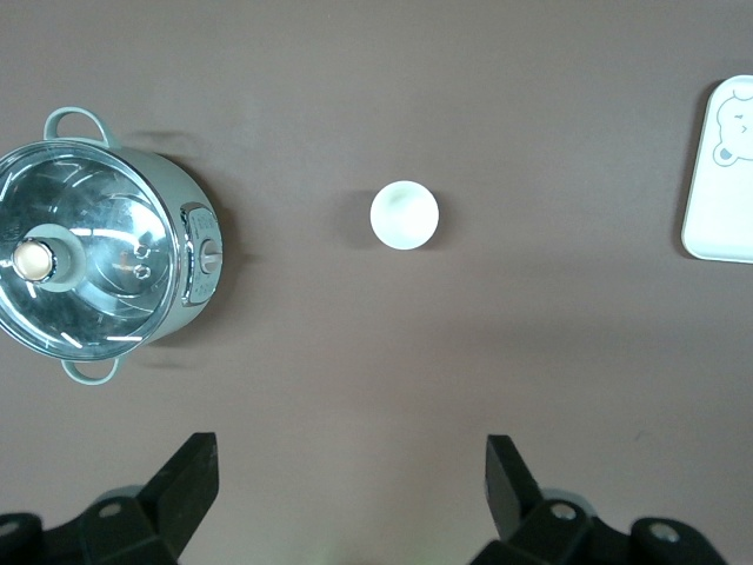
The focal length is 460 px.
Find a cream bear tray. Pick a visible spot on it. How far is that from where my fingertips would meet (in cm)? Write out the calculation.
Where the fingertips would meet: at (351, 460), depth ~ 16.4 cm
Cream bear tray: at (718, 230), depth ~ 57.3 cm
Ahead = object depth - fingertip depth = 57.3 - 16.4 = 40.9 cm
Right of the fingertips ~ 43.9 cm
Down from the fingertips ~ -13.5 cm
Straight-line distance = sqrt(ahead**2 + right**2 + down**2) = sqrt(40.9**2 + 43.9**2 + (-13.5)**2) = 61.5 cm
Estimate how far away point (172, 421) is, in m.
0.669
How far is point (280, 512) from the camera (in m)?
0.686
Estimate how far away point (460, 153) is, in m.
0.583
